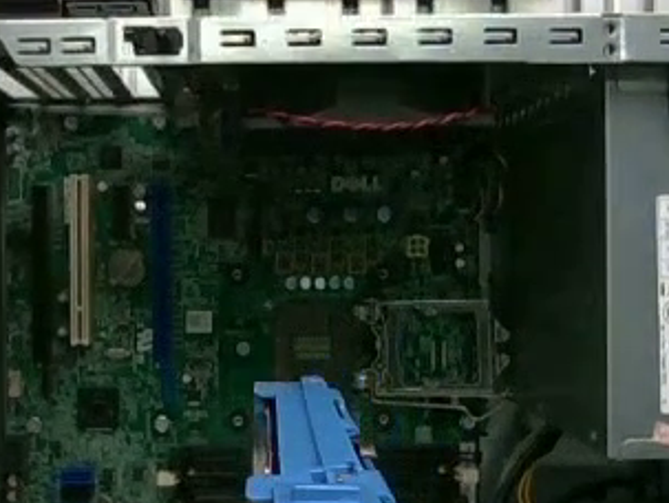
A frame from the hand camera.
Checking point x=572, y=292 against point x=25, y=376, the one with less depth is point x=572, y=292.
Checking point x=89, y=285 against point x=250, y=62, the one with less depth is point x=250, y=62.
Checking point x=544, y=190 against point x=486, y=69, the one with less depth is point x=486, y=69.
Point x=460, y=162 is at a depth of 453 mm.
